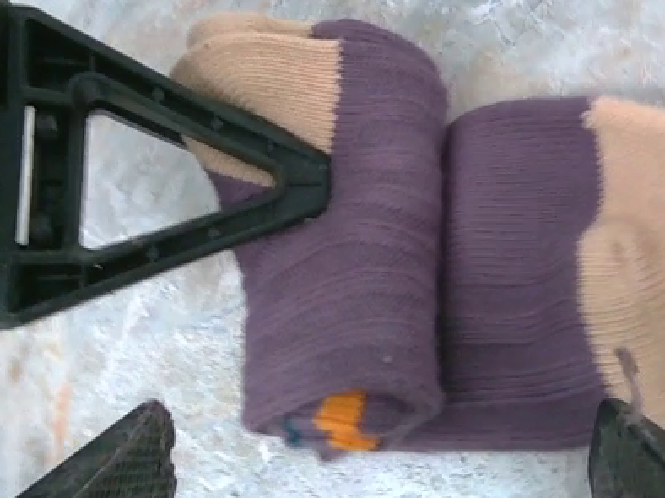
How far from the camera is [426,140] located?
16.2 centimetres

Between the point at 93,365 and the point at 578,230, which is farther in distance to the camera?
the point at 93,365

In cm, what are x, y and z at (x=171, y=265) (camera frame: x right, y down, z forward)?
(-3.6, 0.4, 14.9)

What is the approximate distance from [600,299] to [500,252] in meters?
0.024

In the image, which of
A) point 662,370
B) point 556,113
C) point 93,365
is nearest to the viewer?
point 662,370

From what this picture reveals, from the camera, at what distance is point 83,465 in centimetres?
7.6

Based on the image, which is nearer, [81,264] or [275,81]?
[81,264]

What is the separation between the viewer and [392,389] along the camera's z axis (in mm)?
141

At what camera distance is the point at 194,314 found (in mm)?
230

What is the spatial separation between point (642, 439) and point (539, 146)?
8.9 cm

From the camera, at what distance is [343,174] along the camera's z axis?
0.529ft

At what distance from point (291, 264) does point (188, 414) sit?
0.084 metres

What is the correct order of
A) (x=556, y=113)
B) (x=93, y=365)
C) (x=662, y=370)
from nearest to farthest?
(x=662, y=370)
(x=556, y=113)
(x=93, y=365)

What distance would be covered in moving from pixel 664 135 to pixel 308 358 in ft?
0.303

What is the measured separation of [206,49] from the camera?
6.26 inches

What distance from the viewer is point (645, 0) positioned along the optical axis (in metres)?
0.161

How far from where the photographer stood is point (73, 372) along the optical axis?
262mm

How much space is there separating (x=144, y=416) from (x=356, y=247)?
2.95 inches

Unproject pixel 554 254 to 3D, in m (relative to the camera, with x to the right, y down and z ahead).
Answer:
(0.050, 0.001, 0.147)

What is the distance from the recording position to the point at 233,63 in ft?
0.521

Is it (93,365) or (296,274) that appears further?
(93,365)

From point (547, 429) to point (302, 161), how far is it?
83mm

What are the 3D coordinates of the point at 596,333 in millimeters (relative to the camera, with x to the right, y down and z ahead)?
(56, 18, 138)
